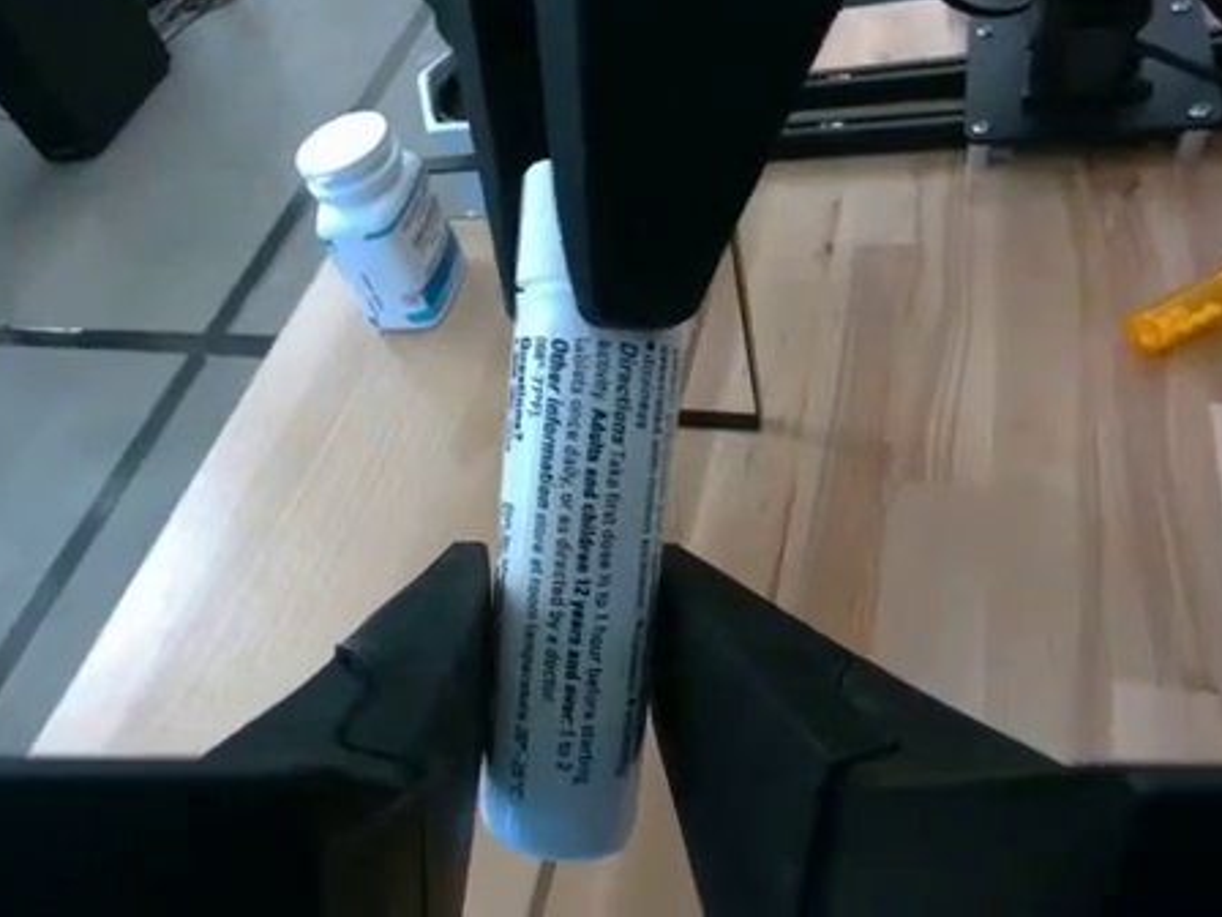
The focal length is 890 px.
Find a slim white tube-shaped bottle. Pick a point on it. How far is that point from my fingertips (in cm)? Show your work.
Where the fingertips would meet: at (581, 588), depth ≈ 11.0 cm
Slim white tube-shaped bottle: at (593, 399), depth ≈ 9.0 cm
Ahead = object depth − fingertip depth = 9.0 − 11.0 = -2.0 cm
Right of the fingertips ≈ -0.1 cm
Down from the fingertips ≈ -2.2 cm
Total distance = √(ahead² + right² + down²) = √((-2.0)² + (-0.1)² + (-2.2)²) = 3.0 cm
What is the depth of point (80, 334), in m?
2.369
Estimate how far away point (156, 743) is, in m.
0.296
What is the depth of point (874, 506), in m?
0.432
